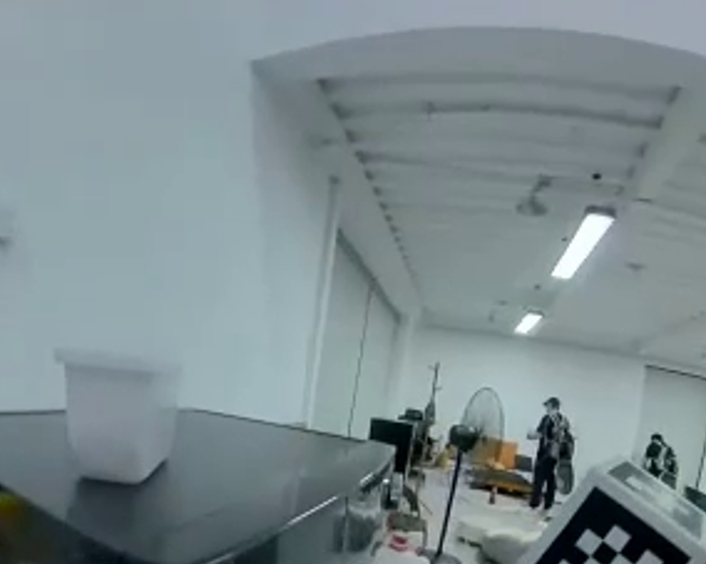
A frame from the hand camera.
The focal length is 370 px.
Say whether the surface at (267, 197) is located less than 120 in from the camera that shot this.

Yes.

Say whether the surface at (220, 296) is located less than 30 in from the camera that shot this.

No.

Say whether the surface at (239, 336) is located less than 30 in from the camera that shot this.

No.

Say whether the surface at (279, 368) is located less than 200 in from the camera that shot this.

Yes.

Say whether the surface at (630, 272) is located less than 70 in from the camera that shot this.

No.

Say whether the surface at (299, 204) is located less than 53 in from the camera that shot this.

No.

